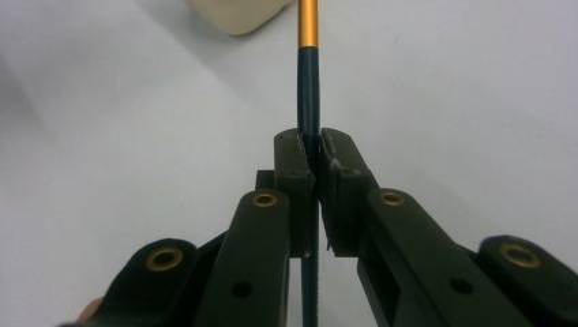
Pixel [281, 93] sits 8.0 inches from the camera.
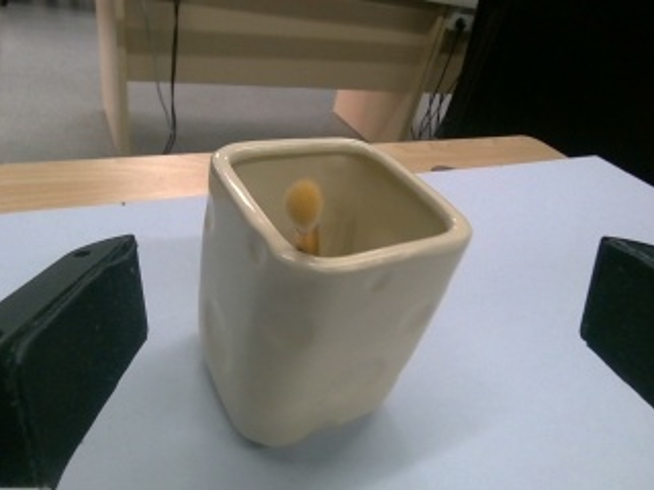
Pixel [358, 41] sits 64.8 inches from the camera.
